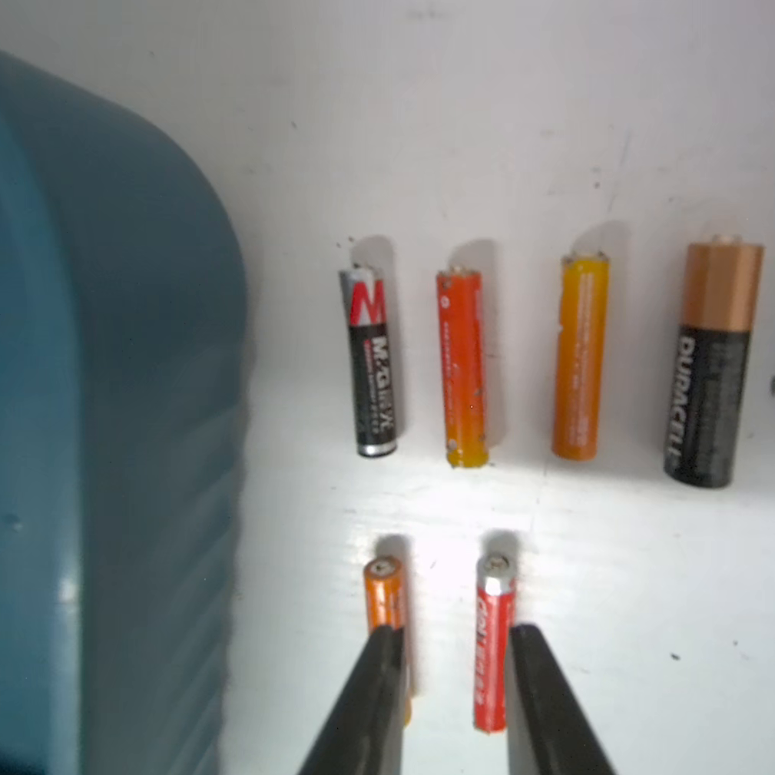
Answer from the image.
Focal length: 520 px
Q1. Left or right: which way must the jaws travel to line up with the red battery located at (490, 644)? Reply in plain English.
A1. I'm going with right.

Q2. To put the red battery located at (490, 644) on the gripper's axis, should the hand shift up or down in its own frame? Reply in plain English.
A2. You'd move down.

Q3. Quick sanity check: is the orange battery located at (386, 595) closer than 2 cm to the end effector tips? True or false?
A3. False

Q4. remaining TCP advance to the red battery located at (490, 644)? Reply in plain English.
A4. Estimated 2.3 cm.

